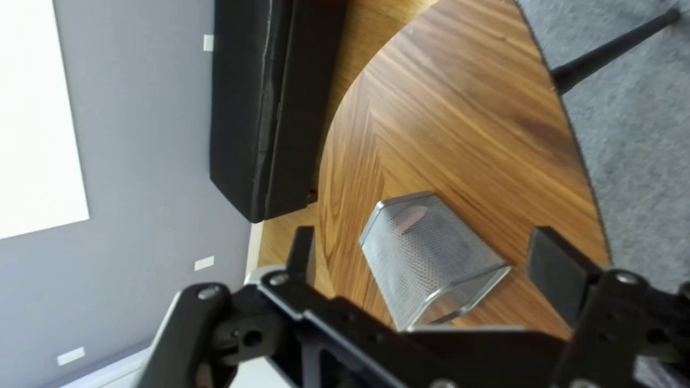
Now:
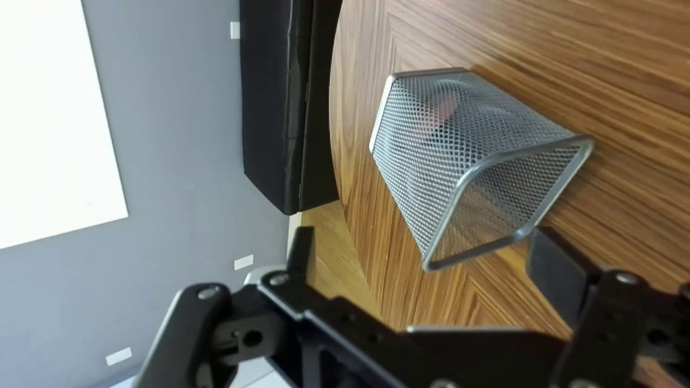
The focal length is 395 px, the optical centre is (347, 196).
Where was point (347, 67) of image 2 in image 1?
[338, 158]
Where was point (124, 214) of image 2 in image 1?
[85, 216]
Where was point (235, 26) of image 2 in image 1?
[209, 39]
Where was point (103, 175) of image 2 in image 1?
[65, 179]
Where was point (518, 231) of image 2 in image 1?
[463, 308]
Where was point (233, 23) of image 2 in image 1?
[207, 36]
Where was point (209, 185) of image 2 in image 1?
[174, 189]
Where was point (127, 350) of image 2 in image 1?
[80, 350]
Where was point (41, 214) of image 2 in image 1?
out of view
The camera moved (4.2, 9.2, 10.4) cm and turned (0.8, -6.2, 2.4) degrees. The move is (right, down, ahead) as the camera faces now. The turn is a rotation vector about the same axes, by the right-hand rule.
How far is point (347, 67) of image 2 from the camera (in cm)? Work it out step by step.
Same point in image 1: (338, 158)
Lens distortion: small
With the camera's turn undone = (338, 158) rotated by (-0.8, 6.2, -2.4) degrees = (379, 163)
Parallax in y = 163 − 67 = 96 px
Pixels from centre = 163 − 196 = -33 px
Depth = (focal length × move down − pixels from centre × move ahead) / parallax = (395 × 9.2 − (-33) × 10.4) / 96 = (3634 − (-343.2)) / 96 = 3977.2 / 96 = 41.4 cm
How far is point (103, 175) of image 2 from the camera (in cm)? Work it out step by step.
Same point in image 1: (65, 179)
Lens distortion: small
With the camera's turn undone = (65, 179) rotated by (-0.8, 6.2, -2.4) degrees = (125, 196)
Parallax in x = 125 − 103 = 22 px
Pixels from centre = 125 − 347 = -222 px
Depth = (focal length × move right − pixels from centre × move ahead) / parallax = (395 × 4.2 − (-222) × 10.4) / 22 = (1659 − (-2308.8)) / 22 = 3967.8 / 22 = 180.4 cm
